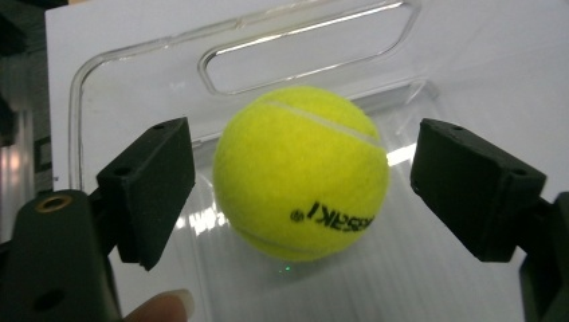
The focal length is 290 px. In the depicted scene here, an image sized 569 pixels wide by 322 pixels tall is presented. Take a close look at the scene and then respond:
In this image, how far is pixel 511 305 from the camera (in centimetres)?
13.0

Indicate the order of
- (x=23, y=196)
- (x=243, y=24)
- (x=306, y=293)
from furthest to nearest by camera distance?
(x=23, y=196) → (x=243, y=24) → (x=306, y=293)

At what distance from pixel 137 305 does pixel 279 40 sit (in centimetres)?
16.1

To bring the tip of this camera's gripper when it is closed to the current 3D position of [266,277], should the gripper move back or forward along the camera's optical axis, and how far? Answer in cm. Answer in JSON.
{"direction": "forward", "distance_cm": 2.8}

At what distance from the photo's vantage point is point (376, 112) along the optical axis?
0.161 m

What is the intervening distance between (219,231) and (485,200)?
0.363 ft

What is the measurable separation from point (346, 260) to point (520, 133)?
0.116 m

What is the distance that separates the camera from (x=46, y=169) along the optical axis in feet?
3.018

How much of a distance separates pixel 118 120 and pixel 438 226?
0.181 meters

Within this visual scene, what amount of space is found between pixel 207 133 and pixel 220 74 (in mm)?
39

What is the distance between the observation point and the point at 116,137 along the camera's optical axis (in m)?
0.164

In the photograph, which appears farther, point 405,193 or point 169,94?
point 169,94

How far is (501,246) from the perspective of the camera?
76 mm

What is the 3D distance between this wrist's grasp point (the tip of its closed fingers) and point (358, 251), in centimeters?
6.5

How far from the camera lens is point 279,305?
13.2cm

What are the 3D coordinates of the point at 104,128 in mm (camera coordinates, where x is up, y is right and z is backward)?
(19, -104, -167)

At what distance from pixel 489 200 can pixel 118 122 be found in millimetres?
177

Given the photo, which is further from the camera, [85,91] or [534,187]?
[85,91]

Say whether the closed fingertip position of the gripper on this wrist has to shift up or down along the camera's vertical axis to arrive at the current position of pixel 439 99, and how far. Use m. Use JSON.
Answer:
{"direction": "up", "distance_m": 0.030}

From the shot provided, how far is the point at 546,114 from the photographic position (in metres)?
0.157

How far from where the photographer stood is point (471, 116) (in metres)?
0.158

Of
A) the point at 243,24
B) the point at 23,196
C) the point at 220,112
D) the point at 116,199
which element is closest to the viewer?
the point at 116,199

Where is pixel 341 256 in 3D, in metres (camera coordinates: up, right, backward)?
(-0.045, 0.027, -0.138)

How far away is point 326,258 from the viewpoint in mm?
138

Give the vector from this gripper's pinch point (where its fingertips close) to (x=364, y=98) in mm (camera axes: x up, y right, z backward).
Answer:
(31, 40, -56)

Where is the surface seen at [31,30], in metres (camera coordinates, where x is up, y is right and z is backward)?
(0.500, -0.963, -1.103)
